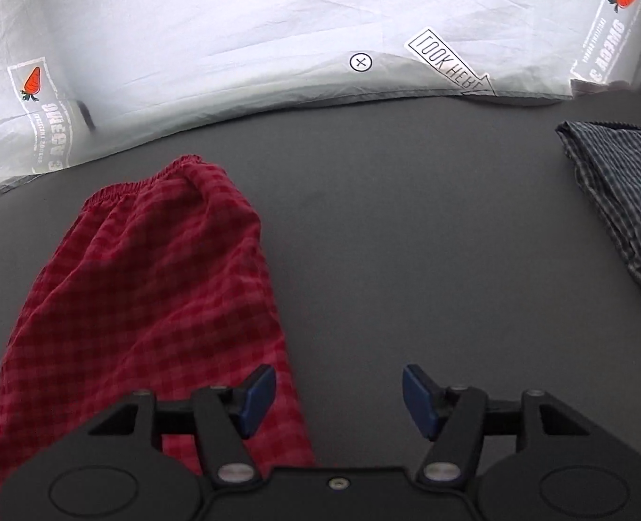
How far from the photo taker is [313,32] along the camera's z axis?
36.2 cm

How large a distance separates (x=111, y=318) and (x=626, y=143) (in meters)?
0.524

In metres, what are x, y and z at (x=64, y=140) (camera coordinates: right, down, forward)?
(-0.396, -0.192, 0.412)

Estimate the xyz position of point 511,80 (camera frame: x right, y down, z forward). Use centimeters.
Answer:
(27.1, -26.7, 40.6)

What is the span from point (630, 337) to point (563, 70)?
42.3cm

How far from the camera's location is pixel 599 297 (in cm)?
20.9

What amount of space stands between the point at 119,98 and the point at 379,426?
19.38 inches

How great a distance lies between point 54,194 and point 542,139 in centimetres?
65.4

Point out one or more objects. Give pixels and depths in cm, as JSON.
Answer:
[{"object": "white fabric wall", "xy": [240, 28], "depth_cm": 34.2}, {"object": "red checked trousers", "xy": [155, 297], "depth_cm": 22.6}]

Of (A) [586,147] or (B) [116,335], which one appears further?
(A) [586,147]

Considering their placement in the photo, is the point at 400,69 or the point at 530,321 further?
the point at 400,69

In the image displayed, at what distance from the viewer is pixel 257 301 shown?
0.205 meters

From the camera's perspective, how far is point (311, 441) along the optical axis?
0.176 m

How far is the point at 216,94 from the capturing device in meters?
0.414

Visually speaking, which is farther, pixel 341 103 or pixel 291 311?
pixel 341 103

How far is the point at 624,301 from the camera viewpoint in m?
0.202

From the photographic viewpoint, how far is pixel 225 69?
0.388m

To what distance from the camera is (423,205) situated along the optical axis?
287 millimetres
